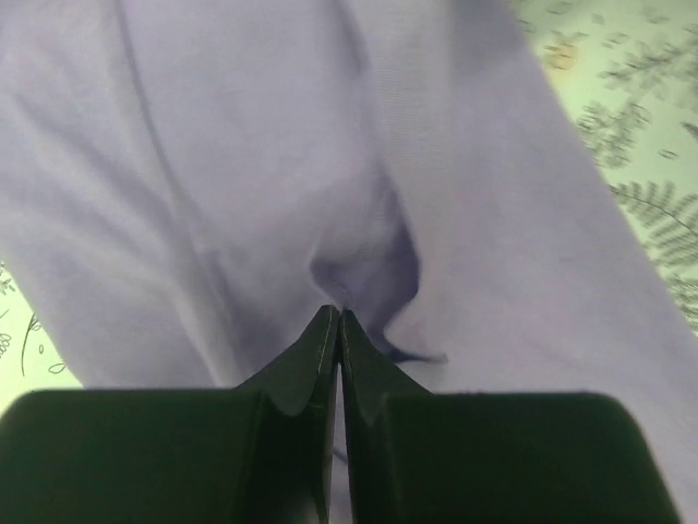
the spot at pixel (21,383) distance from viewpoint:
20 centimetres
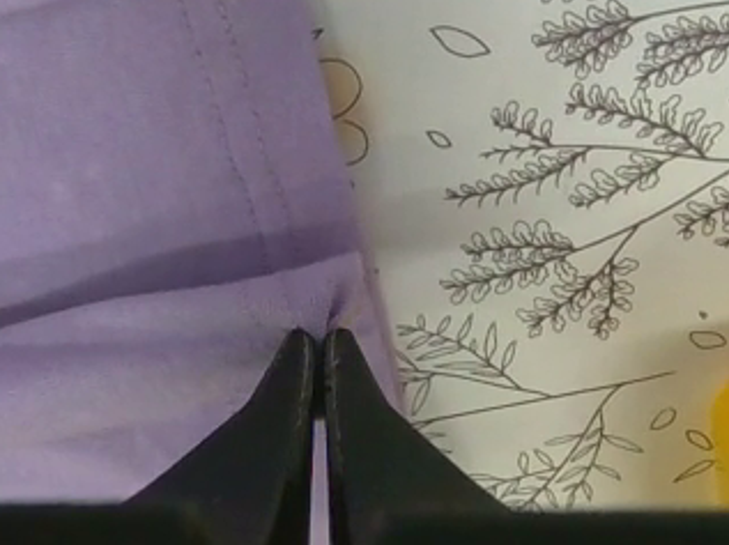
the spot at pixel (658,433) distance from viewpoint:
19 centimetres
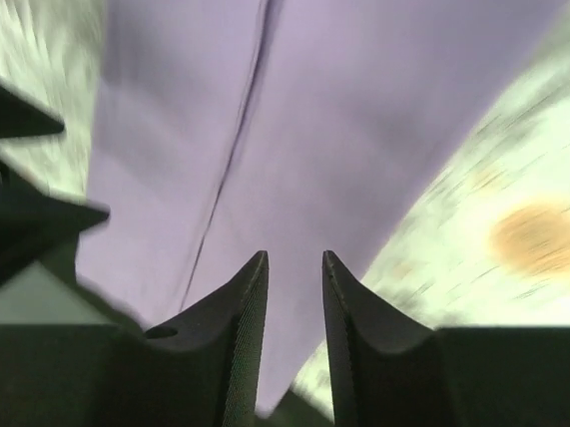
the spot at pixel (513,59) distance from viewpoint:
17 centimetres
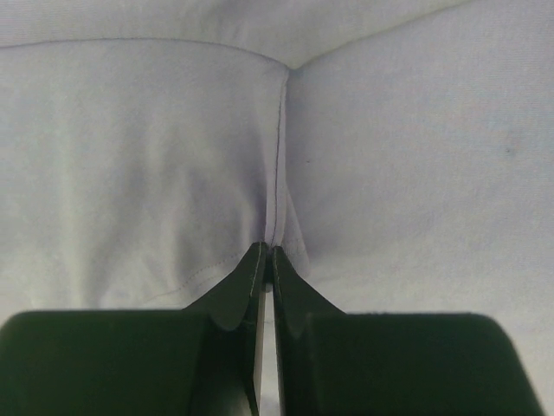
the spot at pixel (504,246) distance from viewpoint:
14 centimetres
